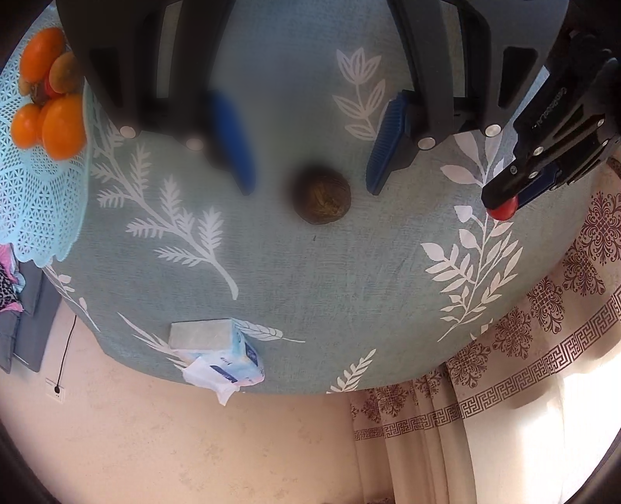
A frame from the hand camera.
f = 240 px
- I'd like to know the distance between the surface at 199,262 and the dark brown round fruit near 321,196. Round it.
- 13 cm
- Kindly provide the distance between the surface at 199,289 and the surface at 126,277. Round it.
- 9 cm
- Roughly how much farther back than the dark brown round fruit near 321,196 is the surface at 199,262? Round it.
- 5 cm
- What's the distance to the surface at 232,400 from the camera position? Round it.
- 84 cm
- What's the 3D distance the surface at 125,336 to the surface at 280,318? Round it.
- 28 cm
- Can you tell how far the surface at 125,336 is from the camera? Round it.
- 29 cm
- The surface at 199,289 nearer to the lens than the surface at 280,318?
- yes
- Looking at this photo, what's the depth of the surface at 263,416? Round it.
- 82 cm
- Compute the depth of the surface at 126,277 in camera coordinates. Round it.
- 20 cm
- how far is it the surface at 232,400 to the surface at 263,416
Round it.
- 15 cm
